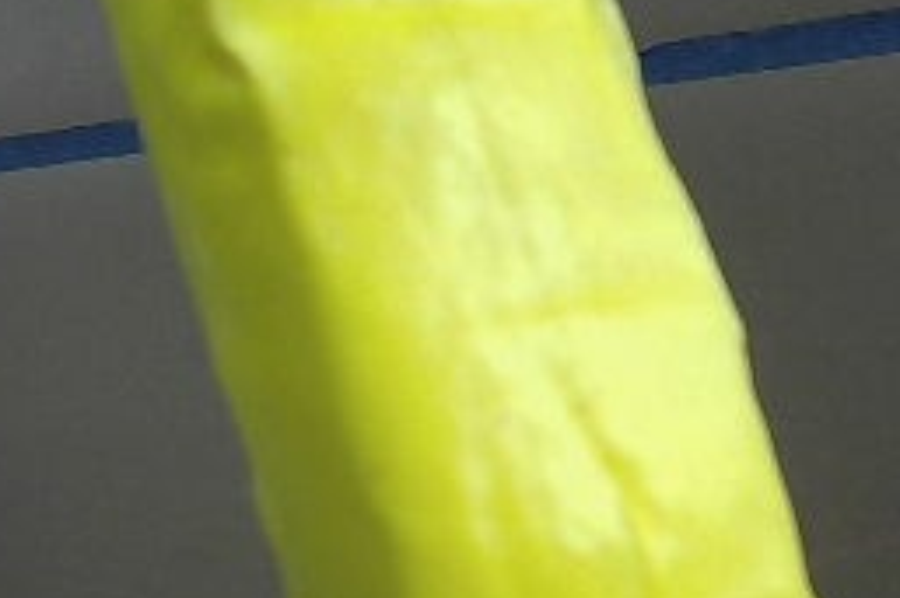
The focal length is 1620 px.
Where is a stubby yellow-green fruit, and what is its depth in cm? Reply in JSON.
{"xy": [474, 333], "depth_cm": 11.8}
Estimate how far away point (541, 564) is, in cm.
11.6
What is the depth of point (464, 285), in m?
0.118
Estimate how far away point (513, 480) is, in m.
0.116
